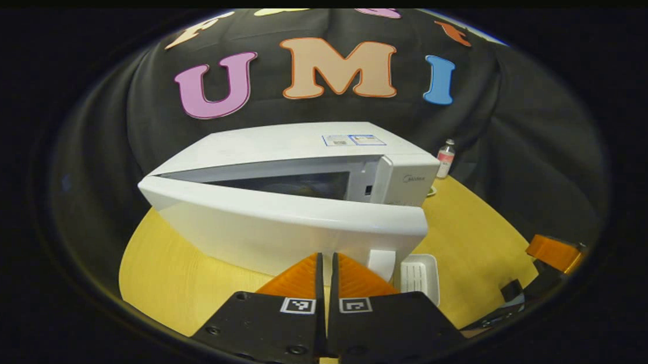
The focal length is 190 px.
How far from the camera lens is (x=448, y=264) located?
27.7 centimetres

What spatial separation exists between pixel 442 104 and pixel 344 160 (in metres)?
0.554

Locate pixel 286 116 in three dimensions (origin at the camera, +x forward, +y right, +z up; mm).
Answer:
(538, -118, 234)

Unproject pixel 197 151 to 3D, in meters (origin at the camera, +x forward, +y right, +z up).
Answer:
(0.234, -0.193, 0.055)

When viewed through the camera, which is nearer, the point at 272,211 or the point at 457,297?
the point at 272,211

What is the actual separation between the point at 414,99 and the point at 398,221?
56.6cm

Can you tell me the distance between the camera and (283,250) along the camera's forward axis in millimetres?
164

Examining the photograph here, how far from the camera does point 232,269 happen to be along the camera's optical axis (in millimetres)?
302

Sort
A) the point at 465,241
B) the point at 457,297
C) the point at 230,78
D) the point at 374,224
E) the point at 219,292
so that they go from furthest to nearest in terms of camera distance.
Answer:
1. the point at 230,78
2. the point at 465,241
3. the point at 219,292
4. the point at 457,297
5. the point at 374,224

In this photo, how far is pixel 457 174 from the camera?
25.68 inches

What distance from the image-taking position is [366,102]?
0.525 m

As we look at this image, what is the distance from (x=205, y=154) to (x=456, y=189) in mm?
698

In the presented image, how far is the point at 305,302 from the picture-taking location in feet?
0.225

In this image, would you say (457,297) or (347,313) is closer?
(347,313)

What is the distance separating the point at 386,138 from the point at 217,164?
0.234 m

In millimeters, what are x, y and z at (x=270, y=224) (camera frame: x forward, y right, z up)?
(132, -41, -36)

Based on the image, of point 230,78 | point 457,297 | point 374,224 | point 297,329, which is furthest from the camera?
point 230,78

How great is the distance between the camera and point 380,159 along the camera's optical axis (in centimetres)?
20.7

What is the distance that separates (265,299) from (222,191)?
0.372ft

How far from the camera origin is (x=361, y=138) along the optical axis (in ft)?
0.841

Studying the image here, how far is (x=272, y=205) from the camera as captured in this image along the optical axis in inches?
5.26

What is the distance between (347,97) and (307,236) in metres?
0.517

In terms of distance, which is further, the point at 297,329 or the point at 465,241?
the point at 465,241
